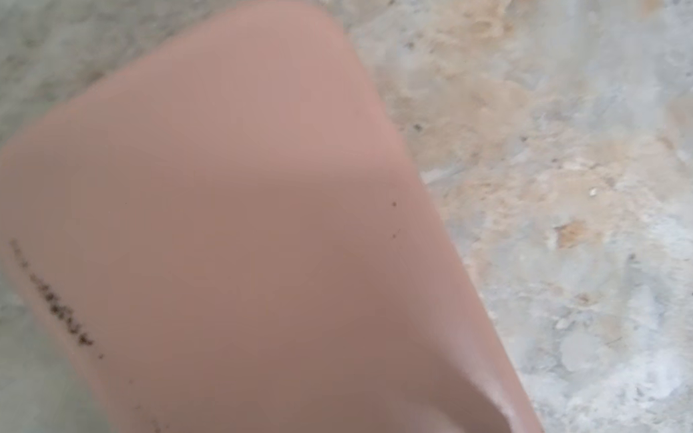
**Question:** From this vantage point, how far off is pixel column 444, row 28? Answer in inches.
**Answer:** 4.2 inches, roughly.

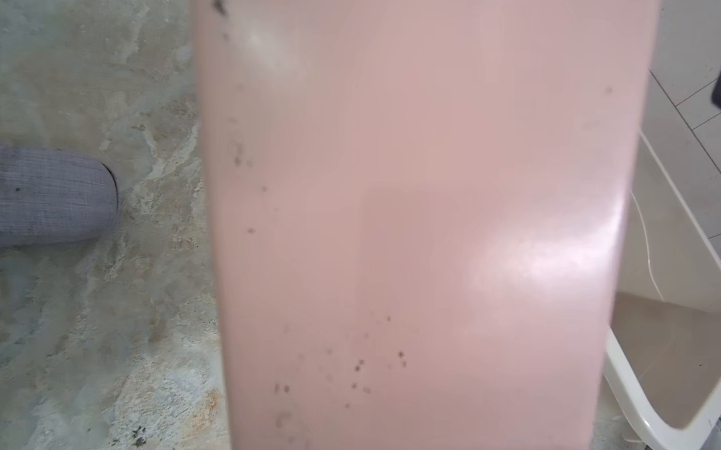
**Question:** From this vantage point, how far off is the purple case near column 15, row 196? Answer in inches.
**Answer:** 8.9 inches, roughly.

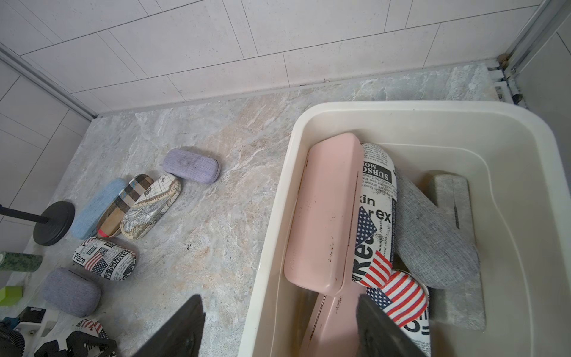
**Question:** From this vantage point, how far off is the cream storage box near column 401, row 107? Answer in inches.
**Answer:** 8.8 inches, roughly.

